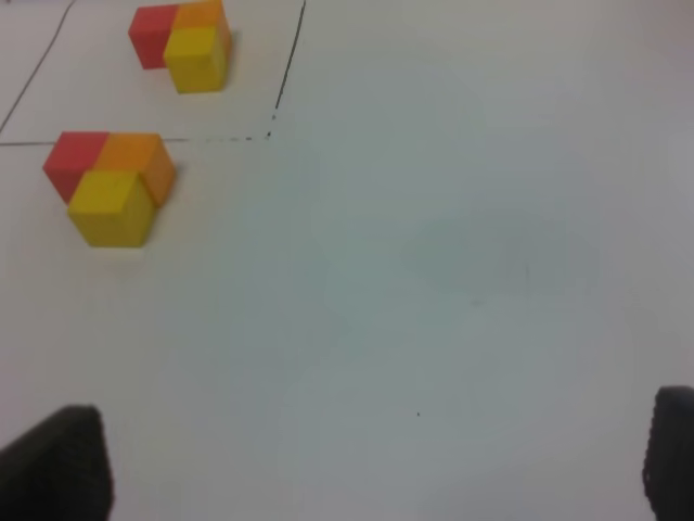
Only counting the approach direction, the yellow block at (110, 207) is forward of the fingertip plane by 34.1cm.
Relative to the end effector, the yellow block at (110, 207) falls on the left.
